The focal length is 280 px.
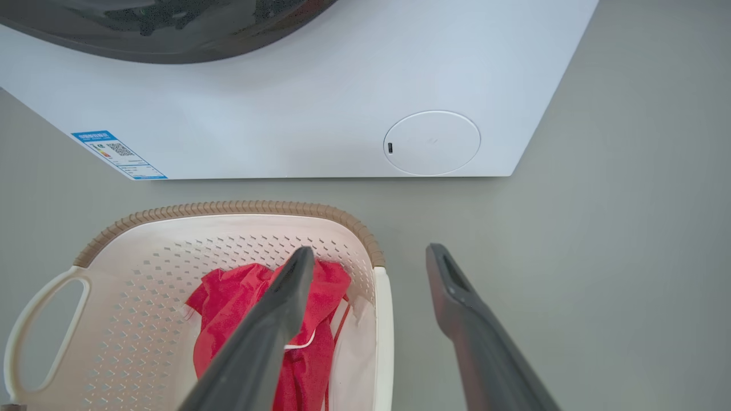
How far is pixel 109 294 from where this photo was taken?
0.260 metres

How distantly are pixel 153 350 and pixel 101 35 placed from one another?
0.306 metres

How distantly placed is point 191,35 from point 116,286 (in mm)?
243

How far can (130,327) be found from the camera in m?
0.273

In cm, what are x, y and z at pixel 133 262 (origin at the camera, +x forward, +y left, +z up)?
(27.7, 23.6, -3.4)

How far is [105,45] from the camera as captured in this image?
0.242 metres

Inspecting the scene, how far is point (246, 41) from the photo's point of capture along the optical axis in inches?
9.36

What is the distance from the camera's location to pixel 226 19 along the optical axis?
222 mm

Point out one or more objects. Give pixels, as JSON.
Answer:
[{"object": "washer", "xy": [285, 115]}]

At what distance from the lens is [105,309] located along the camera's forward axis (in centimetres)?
25.5

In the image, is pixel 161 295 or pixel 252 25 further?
pixel 161 295

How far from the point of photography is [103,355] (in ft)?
0.810

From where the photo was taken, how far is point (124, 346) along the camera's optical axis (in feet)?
0.871

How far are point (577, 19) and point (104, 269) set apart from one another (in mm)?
482

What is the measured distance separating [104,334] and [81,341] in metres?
0.020

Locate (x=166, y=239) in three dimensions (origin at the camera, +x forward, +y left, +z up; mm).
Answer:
(284, 206, -11)
